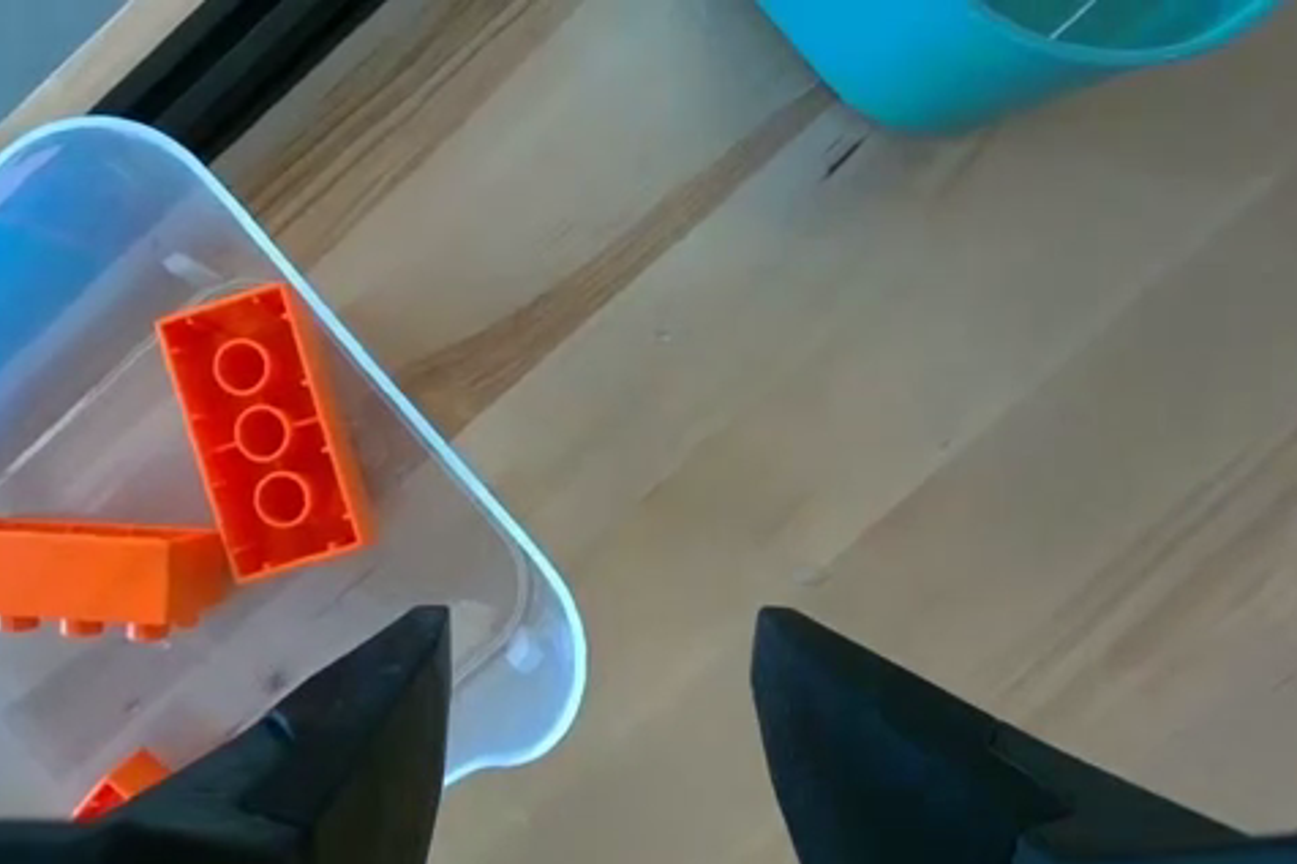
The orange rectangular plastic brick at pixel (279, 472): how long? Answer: Roughly 6.4 centimeters.
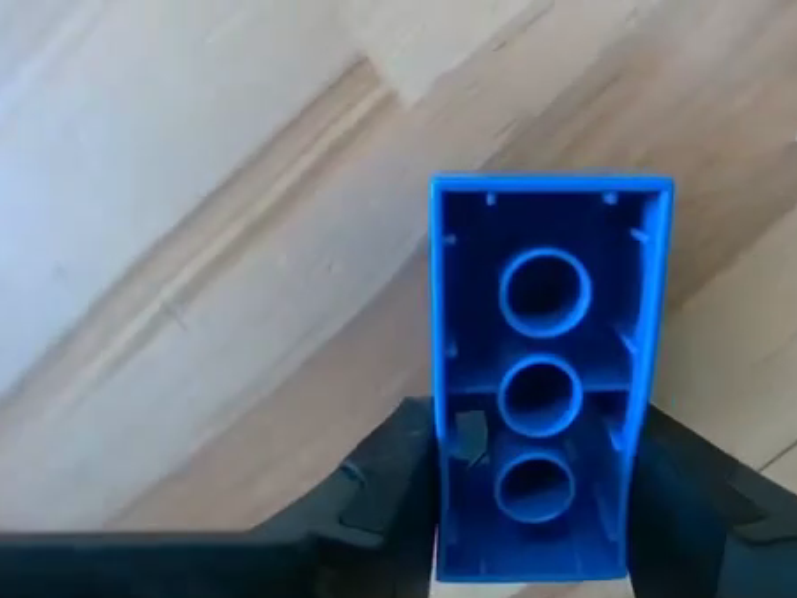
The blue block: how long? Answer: Roughly 5.6 centimeters.
